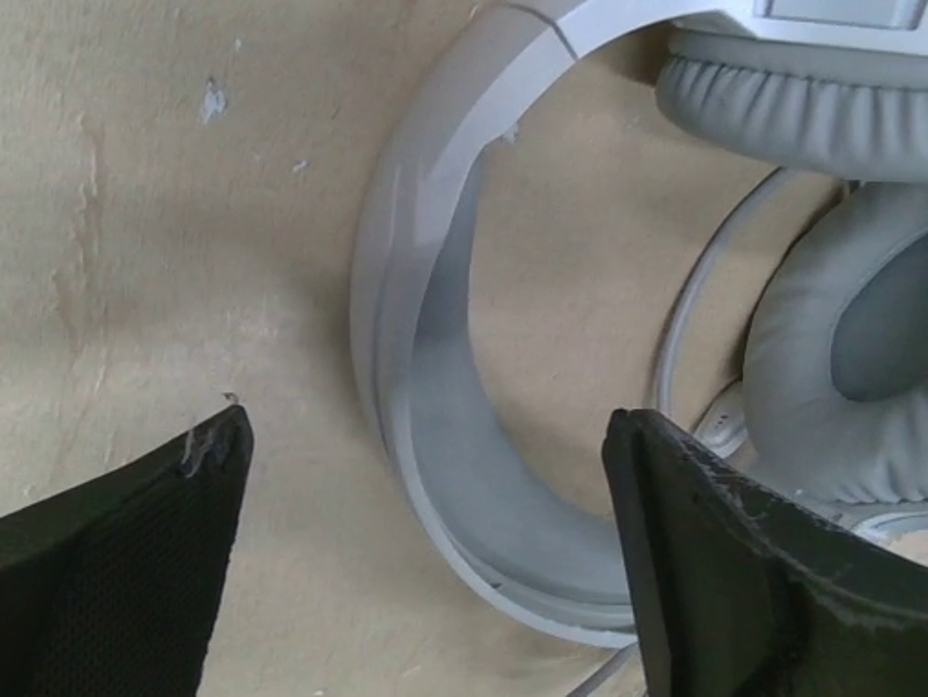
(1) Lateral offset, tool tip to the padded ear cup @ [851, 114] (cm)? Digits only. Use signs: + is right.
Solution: +7.5
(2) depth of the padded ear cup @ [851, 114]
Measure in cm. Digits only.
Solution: 14.4
